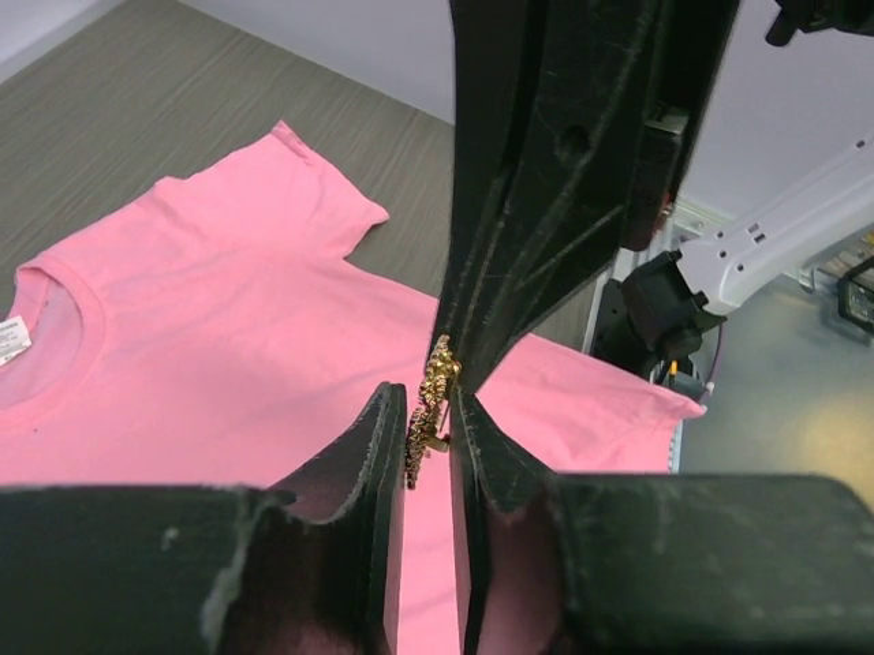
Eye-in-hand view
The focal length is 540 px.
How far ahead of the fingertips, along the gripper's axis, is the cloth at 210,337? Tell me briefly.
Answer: The cloth at 210,337 is 9.0 inches ahead.
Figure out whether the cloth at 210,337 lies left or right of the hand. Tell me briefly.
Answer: I'd say left.
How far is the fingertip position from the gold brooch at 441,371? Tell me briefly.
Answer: Something like 0.3 inches.
